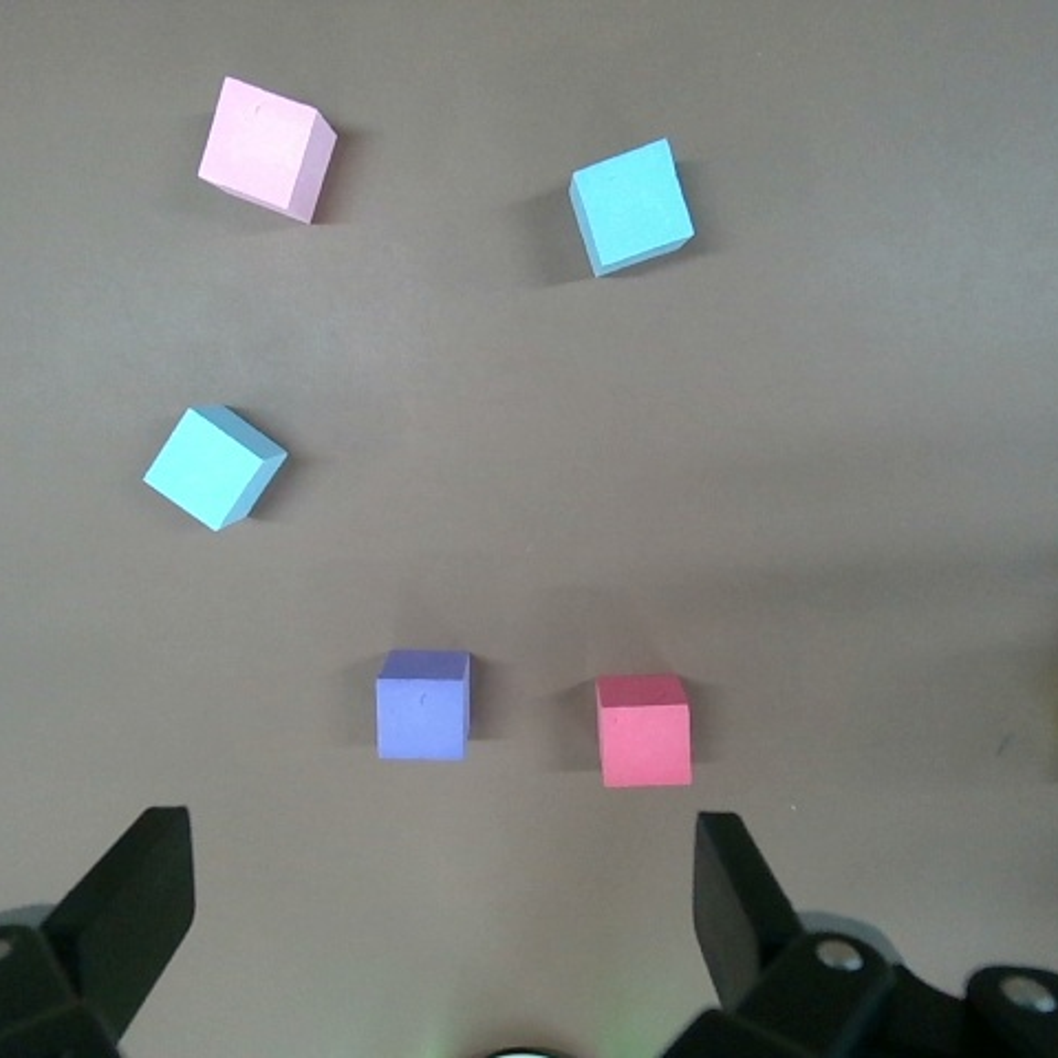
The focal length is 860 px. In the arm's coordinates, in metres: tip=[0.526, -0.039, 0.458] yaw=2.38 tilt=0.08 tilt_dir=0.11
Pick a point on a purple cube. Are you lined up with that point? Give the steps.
Purple cube: pixel (424, 684)
Going straight down, the gripper lands at: (514, 529)
Offset right in the image ≈ -0.062 m
Offset up in the image ≈ -0.099 m
Image right, in the arm's axes = (cos(yaw), sin(yaw)) = (cos(2.38), sin(2.38)) = (-0.724, 0.690)
Image up, in the arm's axes = (-sin(yaw), cos(yaw)) = (-0.690, -0.724)
Move = offset right × image right + offset up × image up = -0.062 × (-0.724, 0.690) + (-0.099) × (-0.690, -0.724) = (0.113, 0.029) m
New position = tip + move = (0.526, -0.039) + (0.113, 0.029) = (0.639, -0.010) m
Distance to move = √(0.113² + 0.029²) = 0.117 m
Lined up (within 0.02 m)? 0.117 ≥ 0.02, so no
